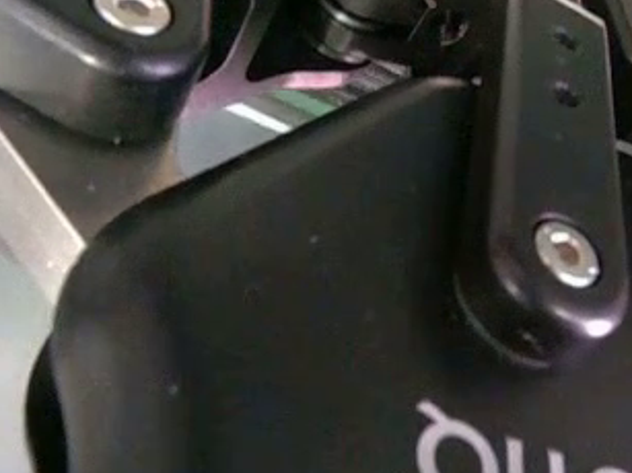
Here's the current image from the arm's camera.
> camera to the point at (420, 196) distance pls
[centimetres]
7.0 cm
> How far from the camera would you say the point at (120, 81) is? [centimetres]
7.0 cm
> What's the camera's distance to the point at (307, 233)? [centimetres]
6.4 cm
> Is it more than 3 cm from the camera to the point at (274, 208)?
Yes
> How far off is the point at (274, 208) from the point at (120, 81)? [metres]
0.018 m
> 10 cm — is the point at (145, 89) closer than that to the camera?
Yes
